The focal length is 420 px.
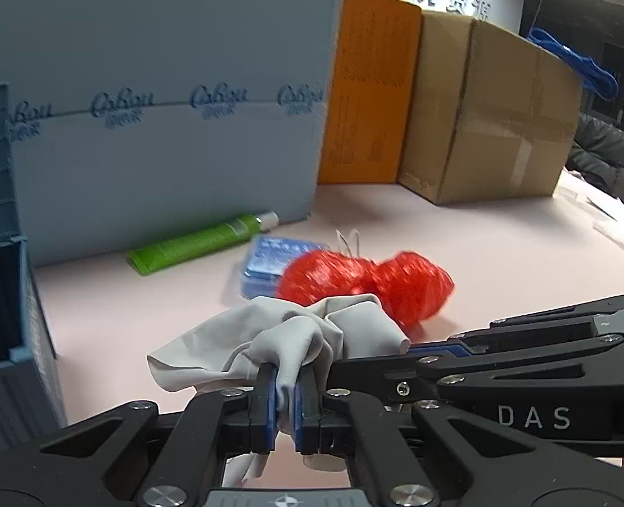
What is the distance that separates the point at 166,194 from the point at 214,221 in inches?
2.46

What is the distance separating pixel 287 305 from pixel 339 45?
1.518ft

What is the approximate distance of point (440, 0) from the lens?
14.655 feet

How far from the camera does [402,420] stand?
96 millimetres

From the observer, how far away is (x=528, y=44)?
1.806 feet

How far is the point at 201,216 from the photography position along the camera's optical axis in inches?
16.07

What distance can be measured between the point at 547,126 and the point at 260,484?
0.763 meters

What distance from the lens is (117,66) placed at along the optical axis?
0.294 m

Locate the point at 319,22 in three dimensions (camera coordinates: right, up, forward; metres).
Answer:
(0.010, 0.232, 0.377)

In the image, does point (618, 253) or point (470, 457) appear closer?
point (470, 457)

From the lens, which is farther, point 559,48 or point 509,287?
point 559,48

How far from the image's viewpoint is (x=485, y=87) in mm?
540

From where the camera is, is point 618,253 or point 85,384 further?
point 618,253

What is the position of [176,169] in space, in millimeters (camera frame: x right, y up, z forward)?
(-124, 79, 369)

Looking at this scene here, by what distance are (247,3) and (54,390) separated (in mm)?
342

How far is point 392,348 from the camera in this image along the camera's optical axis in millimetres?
163

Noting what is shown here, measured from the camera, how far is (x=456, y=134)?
55.2 cm

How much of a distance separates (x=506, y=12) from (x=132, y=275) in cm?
666.6

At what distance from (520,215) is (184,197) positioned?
54.1 centimetres

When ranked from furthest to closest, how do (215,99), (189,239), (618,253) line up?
(618,253)
(189,239)
(215,99)

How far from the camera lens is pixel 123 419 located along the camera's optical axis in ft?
0.278

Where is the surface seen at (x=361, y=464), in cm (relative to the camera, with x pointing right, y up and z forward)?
(1.0, -4.0, 7.3)

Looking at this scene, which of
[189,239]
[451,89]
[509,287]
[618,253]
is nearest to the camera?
[189,239]
